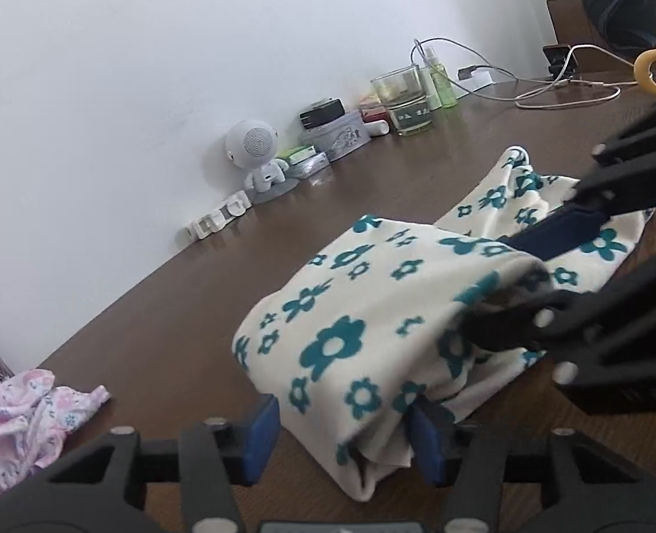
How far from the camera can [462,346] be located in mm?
166

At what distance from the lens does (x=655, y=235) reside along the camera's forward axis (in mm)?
215

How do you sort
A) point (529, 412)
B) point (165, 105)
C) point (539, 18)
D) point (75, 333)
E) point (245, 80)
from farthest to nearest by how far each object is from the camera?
point (539, 18) > point (245, 80) > point (165, 105) > point (75, 333) > point (529, 412)

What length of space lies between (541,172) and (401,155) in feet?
0.832

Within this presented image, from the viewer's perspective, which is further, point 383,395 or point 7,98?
point 7,98

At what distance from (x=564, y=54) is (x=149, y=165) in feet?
2.637

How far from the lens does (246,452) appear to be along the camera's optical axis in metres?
0.097

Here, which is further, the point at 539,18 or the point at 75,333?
the point at 539,18

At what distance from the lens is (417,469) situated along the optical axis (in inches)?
6.38

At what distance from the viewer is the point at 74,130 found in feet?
1.766

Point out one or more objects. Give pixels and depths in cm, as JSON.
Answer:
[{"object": "dark brown wooden table", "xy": [159, 302], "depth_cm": 49.0}]

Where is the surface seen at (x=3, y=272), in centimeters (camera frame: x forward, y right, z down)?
(48.9, -46.9, -0.4)

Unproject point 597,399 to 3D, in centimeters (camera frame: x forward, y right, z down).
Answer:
(9.1, 7.0, 3.3)

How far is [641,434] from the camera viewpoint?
123 mm

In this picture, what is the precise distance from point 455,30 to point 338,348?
3.691 feet

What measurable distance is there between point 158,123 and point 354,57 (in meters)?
0.434

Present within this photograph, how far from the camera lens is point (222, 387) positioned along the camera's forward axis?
27.7 cm

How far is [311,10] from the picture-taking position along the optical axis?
749 mm
